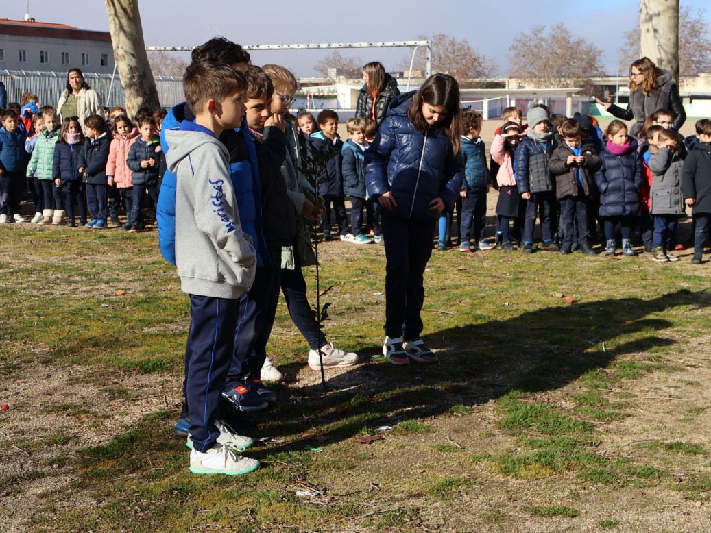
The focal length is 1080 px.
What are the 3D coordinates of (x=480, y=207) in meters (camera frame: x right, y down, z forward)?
(1.62, -0.77, 13.92)

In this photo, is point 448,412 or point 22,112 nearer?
point 448,412

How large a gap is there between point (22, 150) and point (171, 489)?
13441 millimetres

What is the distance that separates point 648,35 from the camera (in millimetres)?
17327

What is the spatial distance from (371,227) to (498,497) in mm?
10418

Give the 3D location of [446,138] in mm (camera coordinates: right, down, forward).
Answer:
(635, -895, 7504)

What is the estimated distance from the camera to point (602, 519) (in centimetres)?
472

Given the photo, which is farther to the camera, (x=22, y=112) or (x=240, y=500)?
(x=22, y=112)

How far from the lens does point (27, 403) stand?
266 inches

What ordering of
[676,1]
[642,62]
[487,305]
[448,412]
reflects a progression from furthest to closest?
[676,1] → [642,62] → [487,305] → [448,412]

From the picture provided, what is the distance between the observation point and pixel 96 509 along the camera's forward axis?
16.3ft

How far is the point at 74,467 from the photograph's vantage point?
5.56m

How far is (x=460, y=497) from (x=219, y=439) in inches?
53.0

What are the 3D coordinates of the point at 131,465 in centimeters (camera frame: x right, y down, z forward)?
(-113, 101, 557)

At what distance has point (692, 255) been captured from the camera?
13.3 m

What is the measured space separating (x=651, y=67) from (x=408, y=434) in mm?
8715

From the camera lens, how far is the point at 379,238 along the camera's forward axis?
15.0 m

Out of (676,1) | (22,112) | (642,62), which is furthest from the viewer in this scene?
(22,112)

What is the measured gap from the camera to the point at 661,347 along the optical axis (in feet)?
26.8

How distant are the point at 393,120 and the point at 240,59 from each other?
1.66m

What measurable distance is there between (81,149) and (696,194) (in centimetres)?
922

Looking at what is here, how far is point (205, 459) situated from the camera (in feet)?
17.7

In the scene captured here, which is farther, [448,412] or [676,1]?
[676,1]
